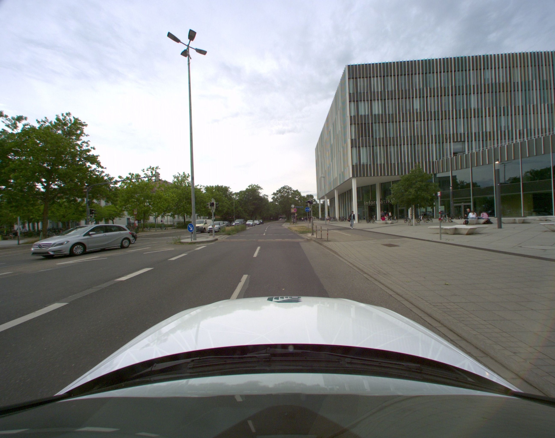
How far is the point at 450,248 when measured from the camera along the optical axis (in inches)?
312

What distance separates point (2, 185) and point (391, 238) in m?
29.5

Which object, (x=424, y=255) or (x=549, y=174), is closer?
(x=424, y=255)

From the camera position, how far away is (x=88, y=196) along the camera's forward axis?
23825 millimetres

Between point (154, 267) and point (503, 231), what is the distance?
17.3 metres

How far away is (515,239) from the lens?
8864 mm

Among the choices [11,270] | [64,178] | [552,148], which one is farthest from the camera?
[552,148]

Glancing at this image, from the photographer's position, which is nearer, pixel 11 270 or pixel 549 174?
pixel 11 270

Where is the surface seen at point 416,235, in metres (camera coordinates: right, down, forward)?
(8.27, 1.05, 12.67)

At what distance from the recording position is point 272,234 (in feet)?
71.8

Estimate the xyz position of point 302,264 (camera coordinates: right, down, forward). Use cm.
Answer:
(70, 153, 689)

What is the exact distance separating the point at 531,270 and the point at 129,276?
33.2 feet

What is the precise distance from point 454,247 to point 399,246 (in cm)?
185

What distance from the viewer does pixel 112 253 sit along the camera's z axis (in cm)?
1079

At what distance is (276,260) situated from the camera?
784cm

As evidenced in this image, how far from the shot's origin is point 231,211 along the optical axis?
234 ft

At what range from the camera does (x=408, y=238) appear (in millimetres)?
11417

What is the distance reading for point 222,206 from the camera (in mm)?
63018

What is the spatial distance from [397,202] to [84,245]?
25407mm

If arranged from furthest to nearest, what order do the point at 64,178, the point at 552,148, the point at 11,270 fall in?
the point at 552,148 → the point at 64,178 → the point at 11,270

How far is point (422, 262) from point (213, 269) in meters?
6.43

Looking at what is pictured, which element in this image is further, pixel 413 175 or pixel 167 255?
pixel 413 175

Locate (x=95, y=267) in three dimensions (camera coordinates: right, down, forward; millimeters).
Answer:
(-6671, 1755, 7446)
